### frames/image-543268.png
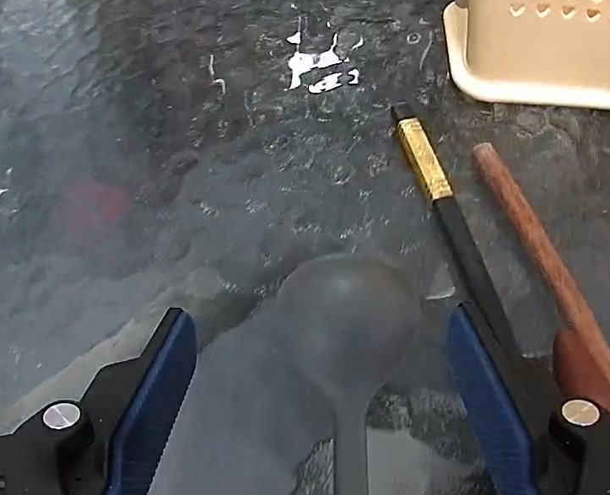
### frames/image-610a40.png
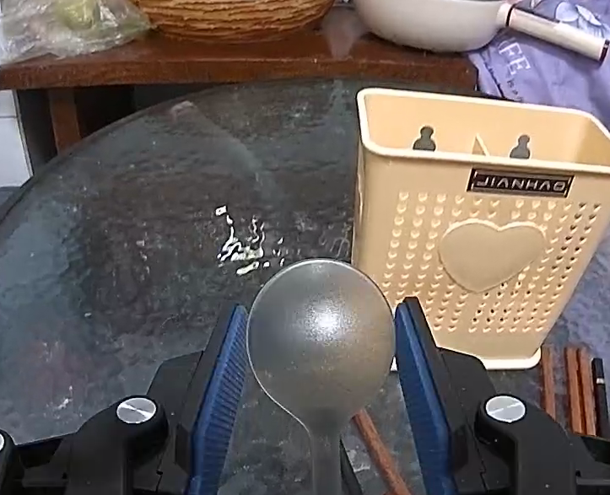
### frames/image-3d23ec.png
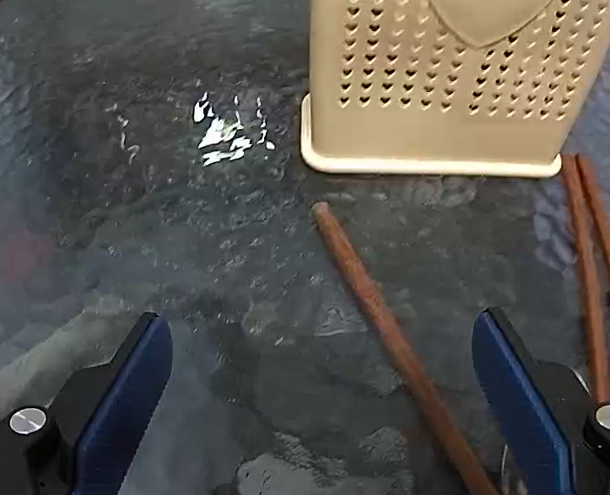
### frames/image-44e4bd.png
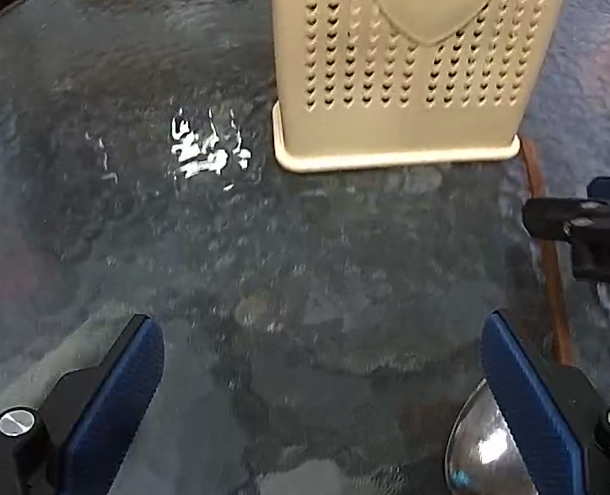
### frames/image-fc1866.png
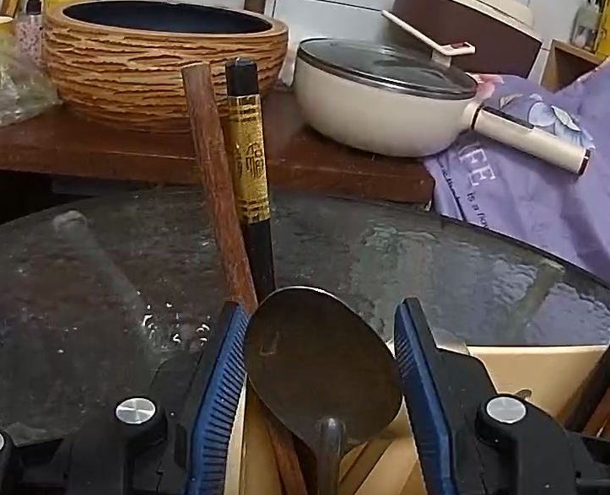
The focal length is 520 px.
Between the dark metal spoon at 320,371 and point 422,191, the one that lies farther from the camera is point 422,191.
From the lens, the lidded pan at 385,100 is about 65.8 cm away.
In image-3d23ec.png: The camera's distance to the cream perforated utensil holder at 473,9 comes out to 17.1 cm.
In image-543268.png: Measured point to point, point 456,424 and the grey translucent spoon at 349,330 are 3.7 cm apart.
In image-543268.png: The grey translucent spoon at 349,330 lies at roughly 13.4 cm from the camera.
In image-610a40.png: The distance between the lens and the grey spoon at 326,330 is 11.8 cm.
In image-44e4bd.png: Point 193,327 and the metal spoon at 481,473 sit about 12.2 cm from each other.
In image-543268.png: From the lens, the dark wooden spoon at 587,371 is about 10.9 cm away.
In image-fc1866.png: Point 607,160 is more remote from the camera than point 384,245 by 22.1 cm.
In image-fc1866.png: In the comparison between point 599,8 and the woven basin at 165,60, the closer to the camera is the woven basin at 165,60.
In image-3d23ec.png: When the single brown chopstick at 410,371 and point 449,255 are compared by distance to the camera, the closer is the single brown chopstick at 410,371.
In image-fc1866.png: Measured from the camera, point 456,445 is 7.7 cm away.
